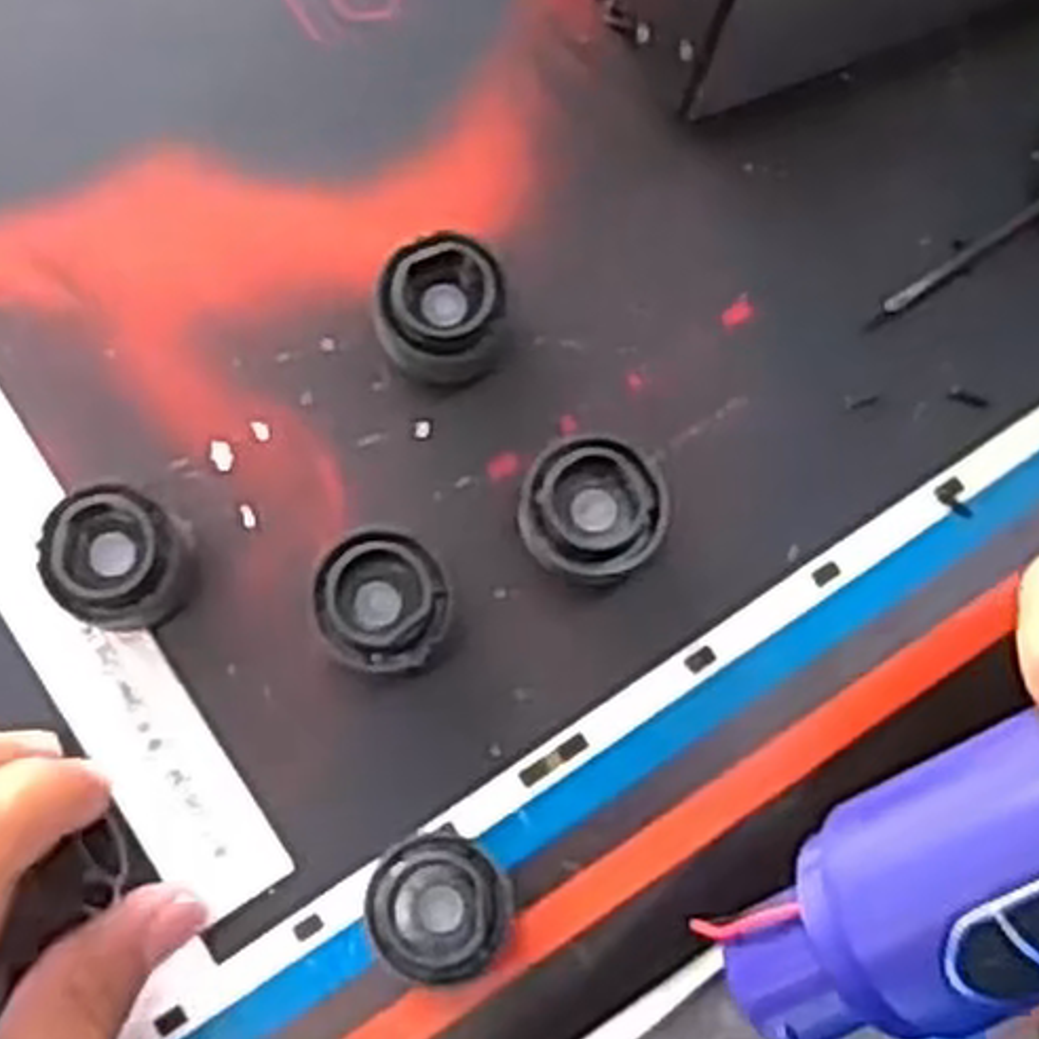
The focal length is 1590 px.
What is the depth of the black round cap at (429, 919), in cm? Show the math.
Opposite edges: (438, 831), (438, 990)
Physical span ≈ 3.2 cm
Span in the image = 990 - 831 = 159 px
Depth = focal length * physical span / span in the image = 1590 * 3.2 / 159 = 32.0 cm
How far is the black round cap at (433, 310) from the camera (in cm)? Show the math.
Opposite edges: (443, 232), (443, 388)
Physical span ≈ 3.3 cm
Span in the image = 388 - 232 = 156 px
Depth = focal length * physical span / span in the image = 1590 * 3.3 / 156 = 33.6 cm
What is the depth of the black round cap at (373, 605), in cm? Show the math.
Opposite edges: (382, 530), (382, 678)
Physical span ≈ 3.0 cm
Span in the image = 678 - 530 = 148 px
Depth = focal length * physical span / span in the image = 1590 * 3.0 / 148 = 32.2 cm
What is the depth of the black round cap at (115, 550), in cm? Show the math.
Opposite edges: (36, 564), (195, 564)
Physical span ≈ 3.3 cm
Span in the image = 195 - 36 = 159 px
Depth = focal length * physical span / span in the image = 1590 * 3.3 / 159 = 33.0 cm
